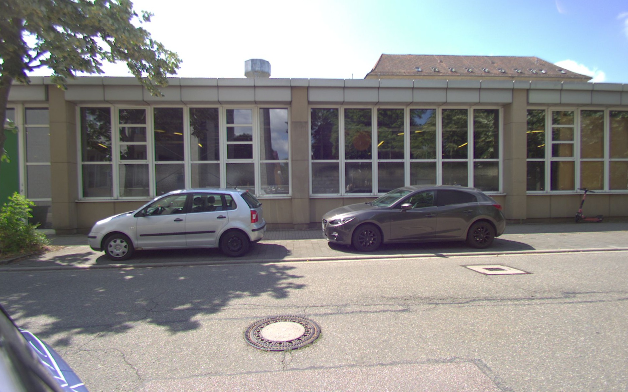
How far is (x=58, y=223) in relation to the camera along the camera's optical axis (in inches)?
403

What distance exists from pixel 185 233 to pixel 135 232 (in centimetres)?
100

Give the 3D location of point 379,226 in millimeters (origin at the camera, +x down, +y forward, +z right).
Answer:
(698, 7329, 1576)

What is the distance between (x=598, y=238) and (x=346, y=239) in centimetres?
621

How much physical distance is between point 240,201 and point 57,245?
5.06m

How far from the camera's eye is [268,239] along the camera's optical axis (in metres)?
8.58

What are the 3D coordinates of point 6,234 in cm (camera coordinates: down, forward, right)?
(86, 734, -681)

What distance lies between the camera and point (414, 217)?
7317 mm

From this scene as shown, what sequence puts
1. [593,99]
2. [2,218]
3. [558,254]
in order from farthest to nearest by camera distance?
[593,99] → [2,218] → [558,254]

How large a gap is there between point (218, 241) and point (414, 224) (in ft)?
14.4

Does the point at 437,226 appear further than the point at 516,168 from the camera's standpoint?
No

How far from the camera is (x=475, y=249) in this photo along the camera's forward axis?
7079 millimetres

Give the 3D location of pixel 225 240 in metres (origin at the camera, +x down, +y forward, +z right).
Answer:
(0.96, 6.95, -1.78)

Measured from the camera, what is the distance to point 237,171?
1113cm

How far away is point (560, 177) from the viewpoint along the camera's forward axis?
12.2 meters

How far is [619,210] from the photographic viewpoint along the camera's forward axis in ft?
39.4

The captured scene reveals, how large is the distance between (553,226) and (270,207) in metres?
8.75

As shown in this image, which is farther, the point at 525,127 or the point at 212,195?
the point at 525,127

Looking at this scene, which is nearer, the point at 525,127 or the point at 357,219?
the point at 357,219

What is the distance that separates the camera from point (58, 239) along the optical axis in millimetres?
9260

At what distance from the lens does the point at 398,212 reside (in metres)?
7.28

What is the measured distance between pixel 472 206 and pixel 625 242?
3625 mm

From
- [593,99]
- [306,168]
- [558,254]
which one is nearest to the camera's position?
[558,254]
